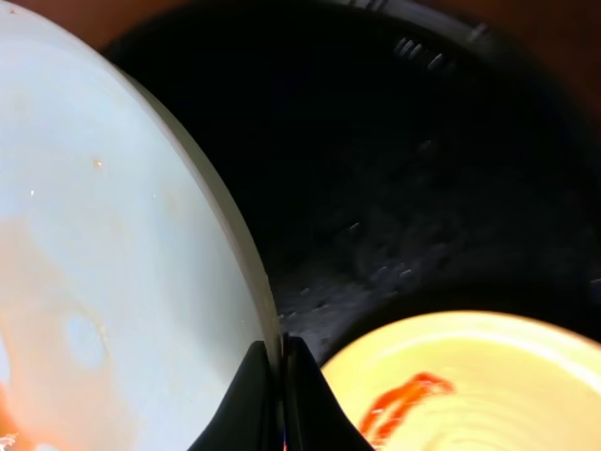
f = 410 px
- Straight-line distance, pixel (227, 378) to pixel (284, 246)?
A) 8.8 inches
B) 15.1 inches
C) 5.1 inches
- C)
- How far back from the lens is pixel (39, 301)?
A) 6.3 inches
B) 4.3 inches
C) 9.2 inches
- B)
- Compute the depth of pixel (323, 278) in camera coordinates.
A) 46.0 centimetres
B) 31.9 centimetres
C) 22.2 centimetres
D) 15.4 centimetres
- C)
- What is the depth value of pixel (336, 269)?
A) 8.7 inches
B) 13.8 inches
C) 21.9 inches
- A)
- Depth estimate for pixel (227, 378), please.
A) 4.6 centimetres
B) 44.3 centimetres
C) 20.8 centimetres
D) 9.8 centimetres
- D)
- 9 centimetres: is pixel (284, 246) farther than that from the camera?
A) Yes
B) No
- A)
